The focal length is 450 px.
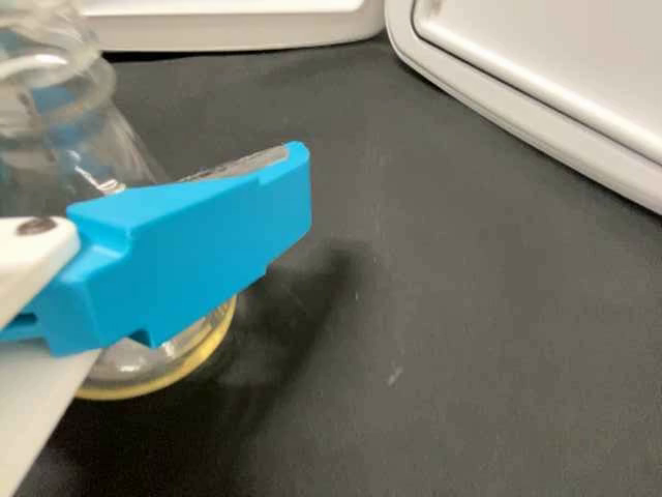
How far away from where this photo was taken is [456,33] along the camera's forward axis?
0.296m

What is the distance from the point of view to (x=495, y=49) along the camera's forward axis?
10.98 inches

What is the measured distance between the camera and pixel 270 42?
34.1 centimetres

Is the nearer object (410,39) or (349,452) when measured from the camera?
(349,452)

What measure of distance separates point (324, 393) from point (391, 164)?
0.484 feet

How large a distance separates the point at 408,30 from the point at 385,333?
228 millimetres

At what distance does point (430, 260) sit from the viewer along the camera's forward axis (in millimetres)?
223

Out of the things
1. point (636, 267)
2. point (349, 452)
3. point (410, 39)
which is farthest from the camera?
point (410, 39)

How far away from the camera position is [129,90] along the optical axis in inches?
11.96

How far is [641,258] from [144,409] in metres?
0.243

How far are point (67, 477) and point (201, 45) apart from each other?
11.32 inches

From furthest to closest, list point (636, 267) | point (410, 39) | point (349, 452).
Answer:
point (410, 39), point (636, 267), point (349, 452)

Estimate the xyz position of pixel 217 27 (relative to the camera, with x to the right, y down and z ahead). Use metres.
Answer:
(-0.078, -0.159, 0.325)

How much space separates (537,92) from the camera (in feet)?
0.869

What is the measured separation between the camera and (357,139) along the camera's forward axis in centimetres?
28.4

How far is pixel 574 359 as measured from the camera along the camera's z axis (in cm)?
19.3

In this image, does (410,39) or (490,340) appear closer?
(490,340)

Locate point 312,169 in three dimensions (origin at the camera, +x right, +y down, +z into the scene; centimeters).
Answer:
(-0.8, -4.7, 26.3)

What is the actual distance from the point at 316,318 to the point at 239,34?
237mm

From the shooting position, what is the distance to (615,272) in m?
0.224

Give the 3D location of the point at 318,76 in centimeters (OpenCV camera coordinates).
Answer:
(-0.6, -12.5, 32.8)

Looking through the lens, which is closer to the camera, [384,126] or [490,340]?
[490,340]

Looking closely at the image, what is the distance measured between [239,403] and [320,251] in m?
0.083
